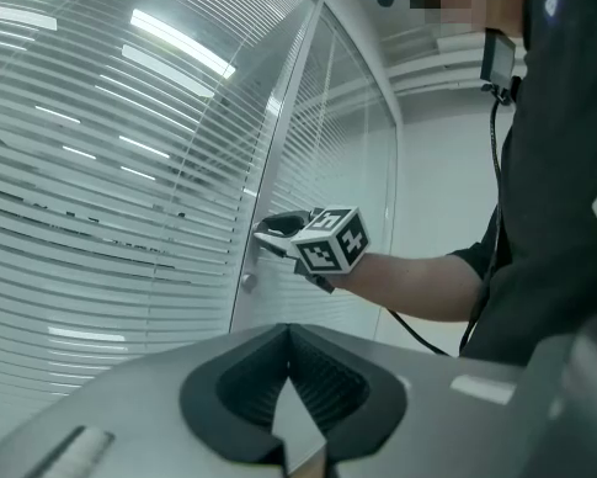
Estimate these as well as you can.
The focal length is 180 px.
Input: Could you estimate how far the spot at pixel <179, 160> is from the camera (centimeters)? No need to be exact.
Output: 27 cm
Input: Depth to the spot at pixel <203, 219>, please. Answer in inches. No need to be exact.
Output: 12 in
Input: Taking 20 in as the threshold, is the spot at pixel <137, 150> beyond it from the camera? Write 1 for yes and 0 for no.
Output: 0
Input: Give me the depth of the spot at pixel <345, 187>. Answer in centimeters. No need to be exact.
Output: 60 cm
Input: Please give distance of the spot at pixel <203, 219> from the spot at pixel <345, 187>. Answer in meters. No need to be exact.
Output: 0.46 m
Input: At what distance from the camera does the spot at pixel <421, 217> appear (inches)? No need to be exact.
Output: 36 in
